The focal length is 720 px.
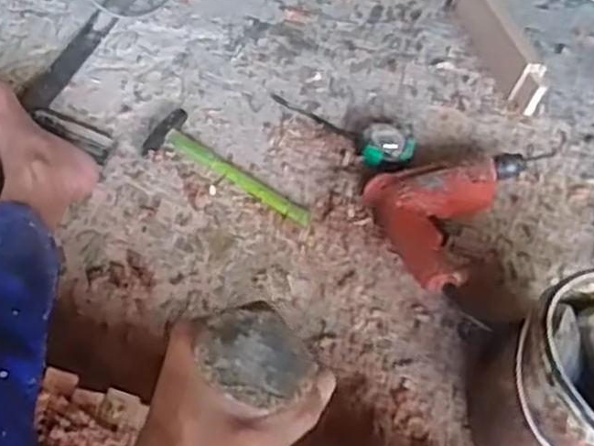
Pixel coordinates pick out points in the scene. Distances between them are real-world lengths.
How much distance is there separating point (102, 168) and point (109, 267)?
0.471ft

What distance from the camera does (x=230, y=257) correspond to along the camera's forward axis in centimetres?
89.1

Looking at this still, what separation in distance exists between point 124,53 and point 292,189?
33.1 cm

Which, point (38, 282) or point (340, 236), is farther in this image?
point (340, 236)

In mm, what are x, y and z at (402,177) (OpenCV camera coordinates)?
(125, -60, 943)

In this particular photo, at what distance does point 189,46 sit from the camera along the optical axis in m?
1.074

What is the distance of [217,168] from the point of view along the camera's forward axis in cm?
95.8

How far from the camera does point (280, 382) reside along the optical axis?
1.273 feet

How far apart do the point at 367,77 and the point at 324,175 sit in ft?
0.697

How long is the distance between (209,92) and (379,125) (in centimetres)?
24.0

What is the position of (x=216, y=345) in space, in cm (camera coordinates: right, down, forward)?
(-4.3, 6.2, 38.8)

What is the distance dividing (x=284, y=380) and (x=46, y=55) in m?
0.788

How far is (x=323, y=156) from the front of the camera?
3.280ft

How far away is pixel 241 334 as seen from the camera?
0.393 meters

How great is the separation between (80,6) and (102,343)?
0.553m

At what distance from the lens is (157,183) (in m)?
0.928

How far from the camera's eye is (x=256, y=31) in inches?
44.07

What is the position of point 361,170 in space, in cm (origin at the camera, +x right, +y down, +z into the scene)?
(8.2, -7.2, 99.3)

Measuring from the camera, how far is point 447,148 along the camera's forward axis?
106.5 centimetres
